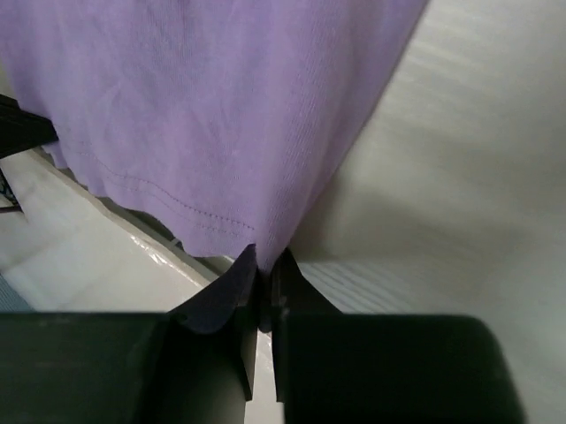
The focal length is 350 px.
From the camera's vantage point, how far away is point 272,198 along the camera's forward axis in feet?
0.38

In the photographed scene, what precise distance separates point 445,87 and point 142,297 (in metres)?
0.28

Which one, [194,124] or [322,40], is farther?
[194,124]

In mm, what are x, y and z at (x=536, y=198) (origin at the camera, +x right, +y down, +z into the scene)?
(61, -5, 82)

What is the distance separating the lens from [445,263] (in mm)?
106

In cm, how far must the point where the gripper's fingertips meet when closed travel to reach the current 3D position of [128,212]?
13.0

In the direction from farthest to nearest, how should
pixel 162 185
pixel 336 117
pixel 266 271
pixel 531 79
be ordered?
pixel 162 185, pixel 266 271, pixel 336 117, pixel 531 79

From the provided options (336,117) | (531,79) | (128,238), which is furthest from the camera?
(128,238)

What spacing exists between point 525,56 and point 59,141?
0.815ft

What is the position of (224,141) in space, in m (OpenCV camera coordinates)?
(-0.022, -0.028, 0.129)

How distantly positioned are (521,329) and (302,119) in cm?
9.0

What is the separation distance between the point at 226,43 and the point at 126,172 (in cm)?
10.6

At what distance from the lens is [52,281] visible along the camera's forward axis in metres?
0.52

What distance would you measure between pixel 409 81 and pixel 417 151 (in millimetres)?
18

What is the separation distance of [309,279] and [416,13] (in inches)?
4.10

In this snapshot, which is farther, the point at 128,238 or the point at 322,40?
the point at 128,238

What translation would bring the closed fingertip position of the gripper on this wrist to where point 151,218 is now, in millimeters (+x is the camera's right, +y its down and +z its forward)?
(-77, -16, 70)

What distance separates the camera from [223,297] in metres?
0.09

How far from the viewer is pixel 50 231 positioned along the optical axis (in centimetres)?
36.5

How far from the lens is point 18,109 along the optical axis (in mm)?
215

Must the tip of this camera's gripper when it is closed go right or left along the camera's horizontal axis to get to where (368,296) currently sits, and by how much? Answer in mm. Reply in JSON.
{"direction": "right", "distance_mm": 39}

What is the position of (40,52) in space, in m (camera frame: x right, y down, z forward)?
(-0.128, -0.087, 0.180)

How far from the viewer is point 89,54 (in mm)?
154

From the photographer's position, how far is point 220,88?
0.12 meters

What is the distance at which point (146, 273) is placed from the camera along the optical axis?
25.9 cm

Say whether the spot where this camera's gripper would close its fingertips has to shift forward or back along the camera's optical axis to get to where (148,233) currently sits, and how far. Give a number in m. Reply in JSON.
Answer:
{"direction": "forward", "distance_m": 0.073}

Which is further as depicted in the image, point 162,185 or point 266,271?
point 162,185
